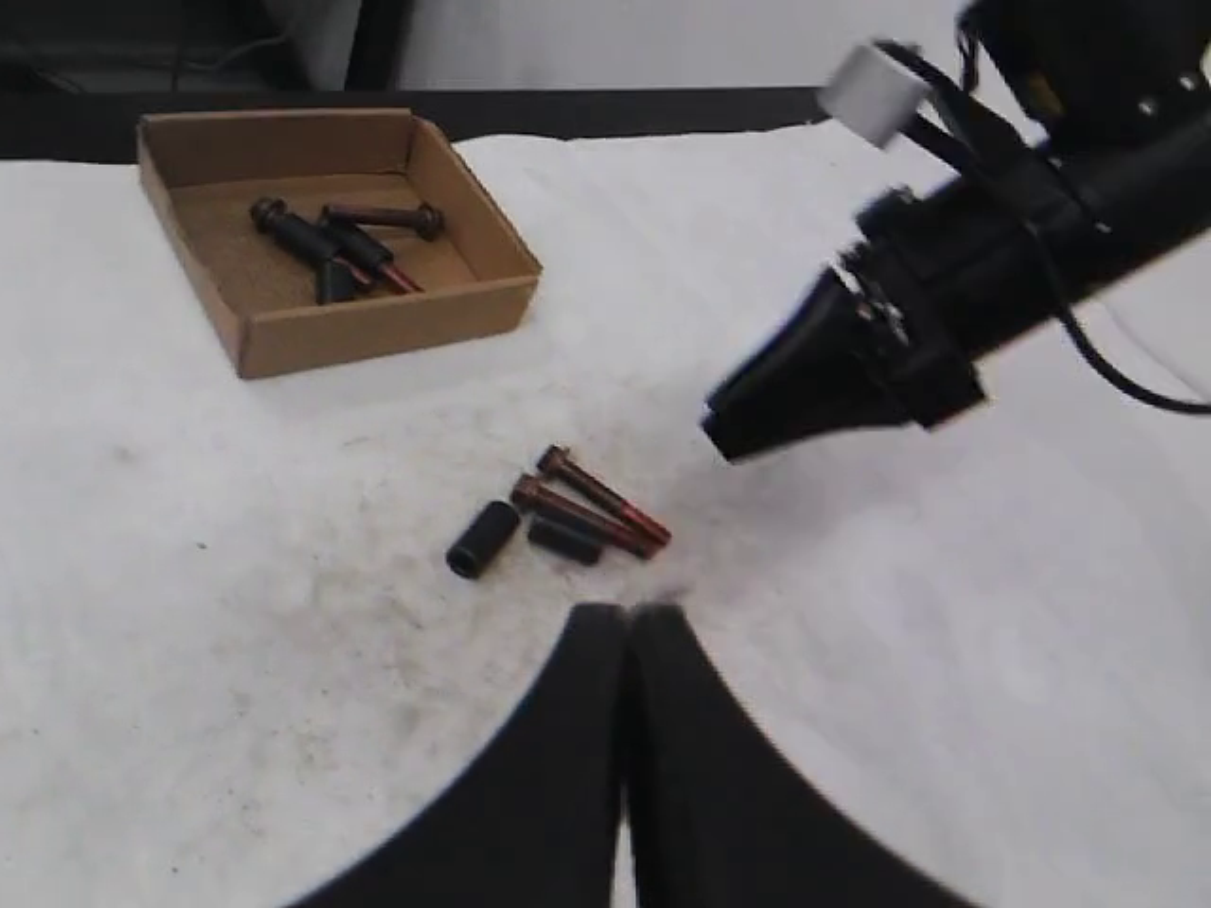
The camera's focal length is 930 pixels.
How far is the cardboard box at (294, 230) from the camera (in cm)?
49.1
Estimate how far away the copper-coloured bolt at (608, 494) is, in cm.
44.6
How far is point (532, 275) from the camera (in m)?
0.491
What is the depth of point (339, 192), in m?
0.544
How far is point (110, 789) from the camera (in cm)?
29.9
